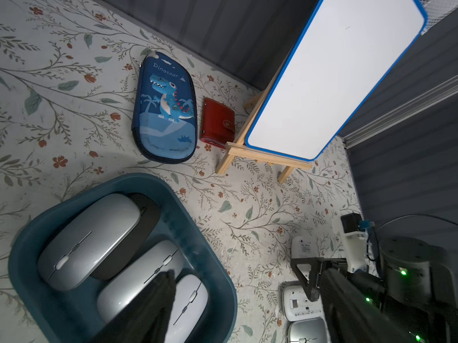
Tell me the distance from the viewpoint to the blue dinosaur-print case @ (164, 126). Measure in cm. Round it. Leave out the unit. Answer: 34
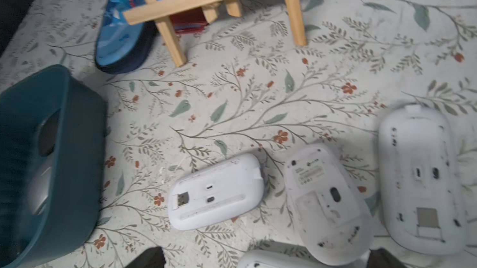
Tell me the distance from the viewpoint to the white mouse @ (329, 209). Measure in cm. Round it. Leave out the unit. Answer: 18
